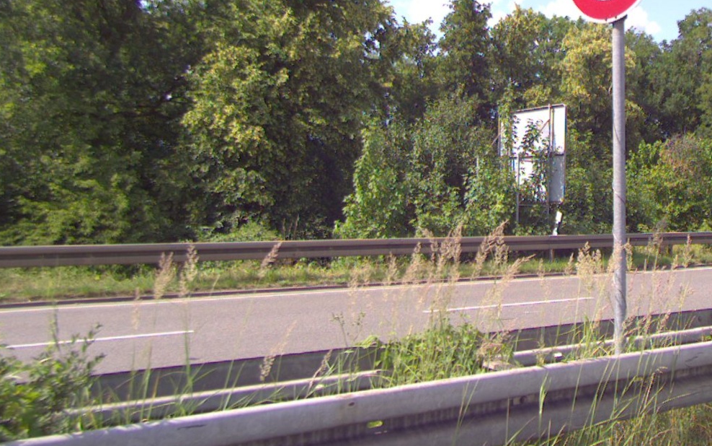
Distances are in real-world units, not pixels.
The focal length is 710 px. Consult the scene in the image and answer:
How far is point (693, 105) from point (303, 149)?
4175cm

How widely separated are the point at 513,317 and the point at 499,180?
824 cm

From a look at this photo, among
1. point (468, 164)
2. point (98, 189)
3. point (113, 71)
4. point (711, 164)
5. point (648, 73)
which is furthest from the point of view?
point (648, 73)

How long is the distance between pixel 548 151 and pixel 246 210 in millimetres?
8466

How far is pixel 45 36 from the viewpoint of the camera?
2358cm

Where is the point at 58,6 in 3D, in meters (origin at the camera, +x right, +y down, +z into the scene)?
(-9.11, -6.54, 24.11)

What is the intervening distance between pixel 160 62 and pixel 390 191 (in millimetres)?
12680

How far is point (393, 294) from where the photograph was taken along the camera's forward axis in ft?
36.7

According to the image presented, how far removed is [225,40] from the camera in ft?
69.0

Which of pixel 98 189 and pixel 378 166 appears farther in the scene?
pixel 98 189

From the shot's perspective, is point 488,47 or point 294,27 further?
point 488,47

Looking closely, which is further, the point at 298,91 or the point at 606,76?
the point at 606,76

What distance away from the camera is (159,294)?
11917 mm

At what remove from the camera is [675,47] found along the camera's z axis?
55093 millimetres

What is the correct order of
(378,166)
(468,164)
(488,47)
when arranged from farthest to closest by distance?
(488,47) > (378,166) > (468,164)

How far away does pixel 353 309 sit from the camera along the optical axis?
924 centimetres

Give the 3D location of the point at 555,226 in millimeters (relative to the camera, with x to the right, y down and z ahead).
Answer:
(4799, 108, 16584)

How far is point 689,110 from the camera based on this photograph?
52.5m

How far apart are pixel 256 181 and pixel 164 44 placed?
6698 millimetres

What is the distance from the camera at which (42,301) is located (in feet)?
37.9

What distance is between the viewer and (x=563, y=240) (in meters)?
16.0

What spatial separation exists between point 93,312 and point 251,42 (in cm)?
1269

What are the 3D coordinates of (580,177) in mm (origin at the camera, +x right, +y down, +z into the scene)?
(6655, -1298, 20299)
